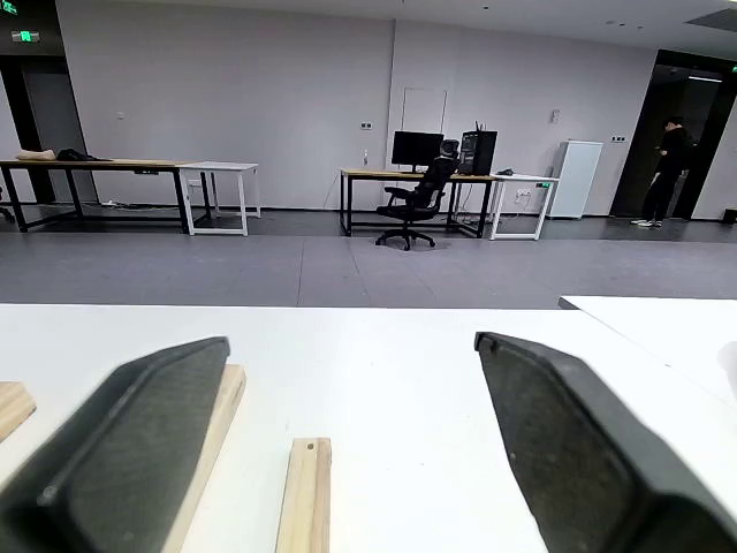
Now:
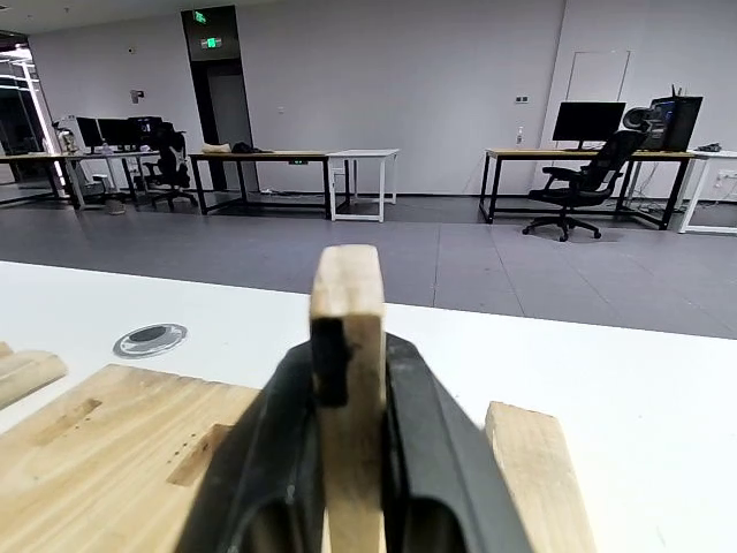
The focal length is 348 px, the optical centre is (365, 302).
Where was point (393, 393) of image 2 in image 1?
on the gripper
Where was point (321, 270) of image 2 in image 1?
moved
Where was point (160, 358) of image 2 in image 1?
out of view
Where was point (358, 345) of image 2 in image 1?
moved
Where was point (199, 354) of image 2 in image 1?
out of view
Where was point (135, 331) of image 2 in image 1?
out of view
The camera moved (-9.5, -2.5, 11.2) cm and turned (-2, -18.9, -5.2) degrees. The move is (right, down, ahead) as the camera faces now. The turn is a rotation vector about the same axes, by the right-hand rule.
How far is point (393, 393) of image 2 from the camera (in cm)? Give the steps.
Match in image 1: it moves with the camera, so can't triangulate
Depth ~ 6.7 cm
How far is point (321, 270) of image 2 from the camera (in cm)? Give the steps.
Match in image 1: it moved, so can't triangulate
Depth ~ 7.7 cm
